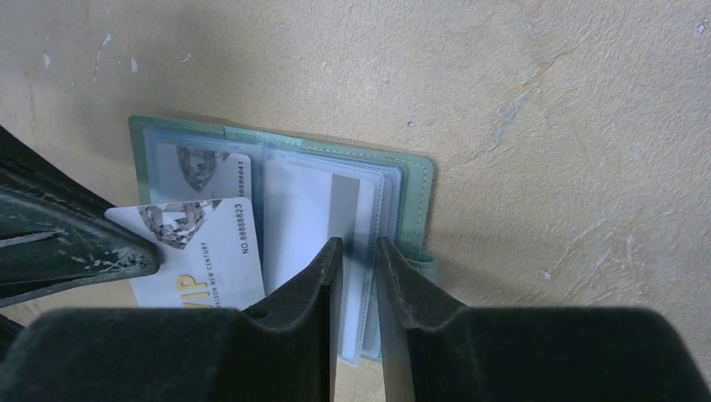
(1) From this vantage point, how far off is the surface at (677, 170)?
Solution: 11.8 cm.
(2) Depth reading at the surface at (624, 278)?
Solution: 13.2 cm.
(3) Range to the surface at (528, 68)?
Solution: 12.6 cm.
(4) Estimate the real-world distance between the surface at (528, 68) and the surface at (132, 41).
Solution: 19.0 cm.
(5) is the surface at (132, 41) closer than 8.8 cm to the camera
Yes or no?
Solution: No.
(6) Give me the range from the camera to the surface at (488, 263).
Solution: 14.9 cm.
(7) In the actual world, the surface at (394, 143) is how far from the surface at (488, 263)?
Solution: 6.3 cm.
(8) distance the surface at (435, 38) and the surface at (624, 278)
Solution: 11.3 cm.
